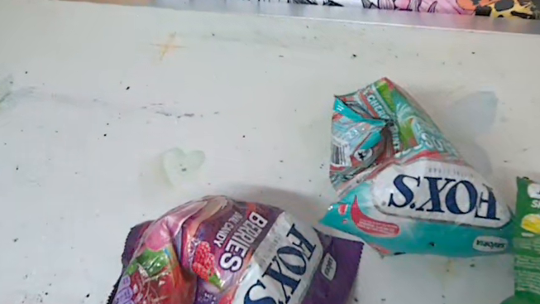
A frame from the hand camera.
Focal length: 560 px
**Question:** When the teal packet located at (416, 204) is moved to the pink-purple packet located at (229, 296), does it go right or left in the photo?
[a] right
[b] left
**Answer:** [b] left

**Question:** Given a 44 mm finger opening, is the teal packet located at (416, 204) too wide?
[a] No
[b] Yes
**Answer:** [b] Yes

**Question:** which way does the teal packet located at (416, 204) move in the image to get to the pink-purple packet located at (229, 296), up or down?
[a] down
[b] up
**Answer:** [a] down

